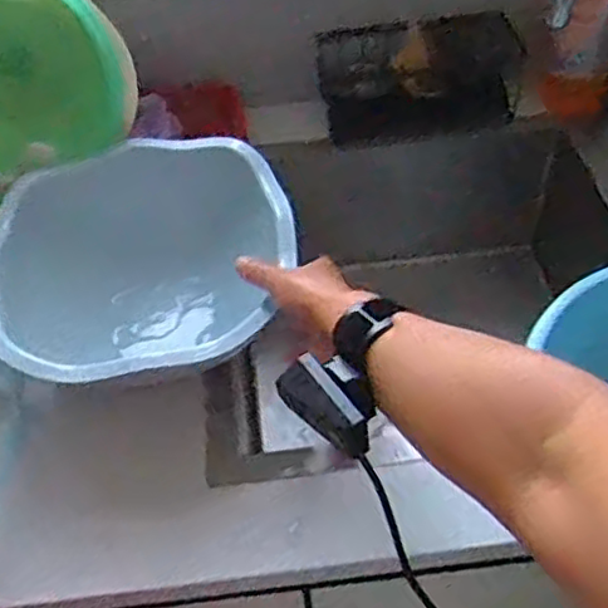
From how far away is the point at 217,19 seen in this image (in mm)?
925

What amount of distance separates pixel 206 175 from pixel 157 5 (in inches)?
12.94

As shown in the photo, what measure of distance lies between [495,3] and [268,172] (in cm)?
33.4

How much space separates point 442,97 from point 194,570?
0.600 meters

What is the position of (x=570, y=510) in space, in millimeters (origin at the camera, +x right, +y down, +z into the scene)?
(116, 88, 355)

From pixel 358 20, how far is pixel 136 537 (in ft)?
1.997

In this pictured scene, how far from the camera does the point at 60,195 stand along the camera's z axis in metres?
0.717

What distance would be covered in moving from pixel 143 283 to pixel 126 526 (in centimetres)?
22.1

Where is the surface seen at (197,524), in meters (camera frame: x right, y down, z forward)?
(-0.091, 0.182, 0.677)

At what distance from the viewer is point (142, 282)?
2.461 ft

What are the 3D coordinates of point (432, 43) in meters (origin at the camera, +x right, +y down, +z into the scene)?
(0.148, -0.306, 0.872)

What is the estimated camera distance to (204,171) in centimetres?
72.1

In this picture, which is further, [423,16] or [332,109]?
[332,109]

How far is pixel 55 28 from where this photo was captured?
0.808 meters

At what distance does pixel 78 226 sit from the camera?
729mm

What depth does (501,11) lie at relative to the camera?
2.708 feet

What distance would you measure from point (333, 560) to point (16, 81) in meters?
0.599

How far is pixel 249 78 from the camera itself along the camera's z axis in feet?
3.190

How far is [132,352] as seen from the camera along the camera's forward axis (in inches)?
29.68
